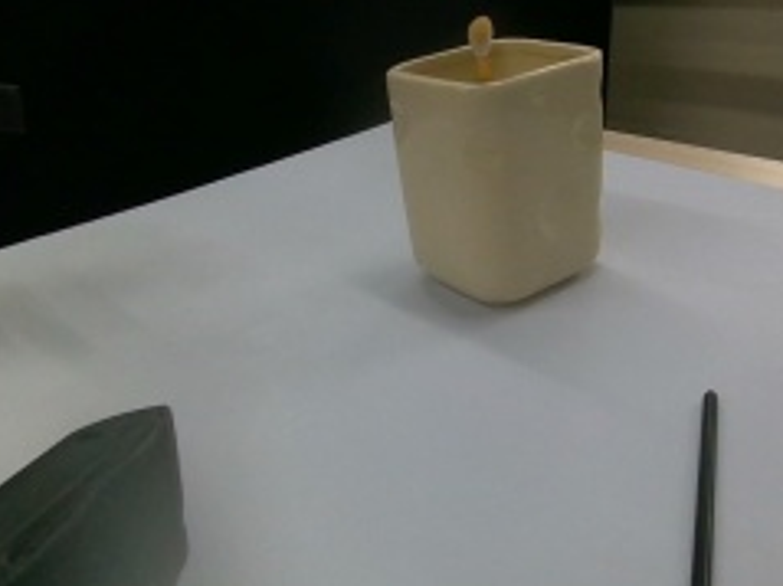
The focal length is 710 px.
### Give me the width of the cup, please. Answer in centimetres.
Around 9.8 cm.

